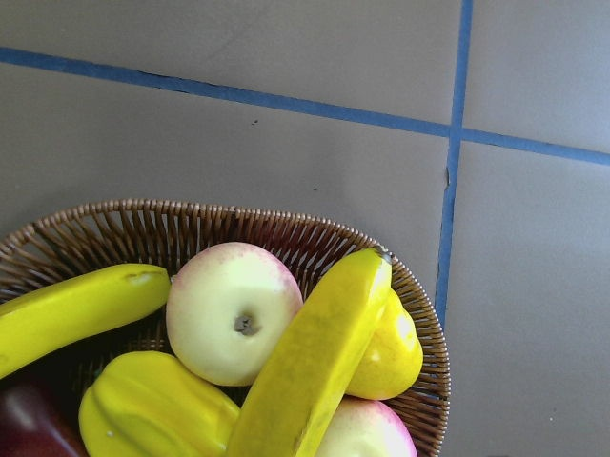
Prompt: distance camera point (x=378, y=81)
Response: 33.9 cm.

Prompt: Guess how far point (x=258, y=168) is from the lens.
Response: 31.6 cm.

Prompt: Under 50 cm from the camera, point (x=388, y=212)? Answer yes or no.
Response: Yes.

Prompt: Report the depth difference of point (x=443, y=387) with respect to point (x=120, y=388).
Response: 6.5 cm.

